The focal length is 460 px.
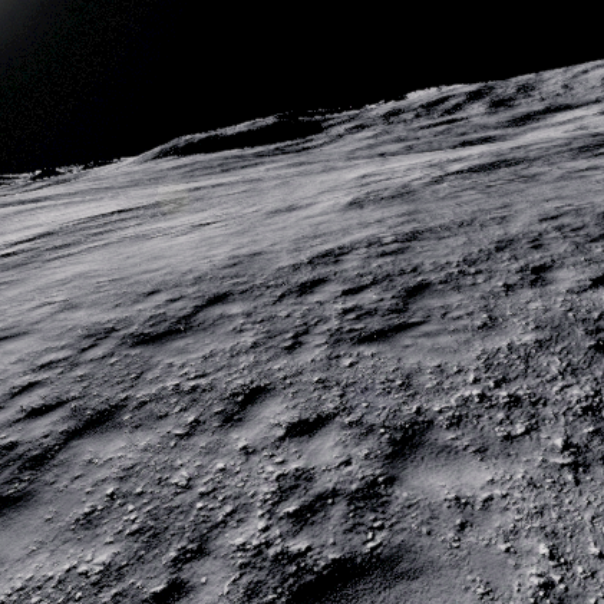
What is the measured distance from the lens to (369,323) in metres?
7.76

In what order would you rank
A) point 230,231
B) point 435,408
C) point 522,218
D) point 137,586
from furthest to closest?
point 230,231 → point 522,218 → point 435,408 → point 137,586

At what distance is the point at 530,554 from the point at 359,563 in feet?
4.26

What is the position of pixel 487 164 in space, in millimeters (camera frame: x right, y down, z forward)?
(8962, -6804, 23293)

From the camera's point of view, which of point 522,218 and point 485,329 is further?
point 522,218

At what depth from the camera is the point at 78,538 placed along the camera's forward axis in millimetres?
4401

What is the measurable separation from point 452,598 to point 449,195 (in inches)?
586

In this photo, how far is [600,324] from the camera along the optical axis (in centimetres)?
675

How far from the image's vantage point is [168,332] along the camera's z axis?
8.64 meters

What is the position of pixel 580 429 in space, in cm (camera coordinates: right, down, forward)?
(276, 127, 496)

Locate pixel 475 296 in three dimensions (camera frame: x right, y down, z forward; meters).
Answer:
(2.91, -0.11, 8.15)

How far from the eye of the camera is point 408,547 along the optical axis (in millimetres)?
3960

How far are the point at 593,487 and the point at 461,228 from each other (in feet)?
28.2

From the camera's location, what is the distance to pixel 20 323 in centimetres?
1043

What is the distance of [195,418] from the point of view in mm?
5958

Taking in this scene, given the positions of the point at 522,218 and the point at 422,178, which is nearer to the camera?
the point at 522,218

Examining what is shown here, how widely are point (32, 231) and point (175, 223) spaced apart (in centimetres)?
1234

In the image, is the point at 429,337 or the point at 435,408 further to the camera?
the point at 429,337

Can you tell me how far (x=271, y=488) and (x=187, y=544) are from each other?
0.96 metres

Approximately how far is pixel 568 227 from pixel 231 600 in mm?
10393

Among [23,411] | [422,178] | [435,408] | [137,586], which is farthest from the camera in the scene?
[422,178]

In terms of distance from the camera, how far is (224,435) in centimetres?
557

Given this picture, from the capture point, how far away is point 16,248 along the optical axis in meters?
21.7
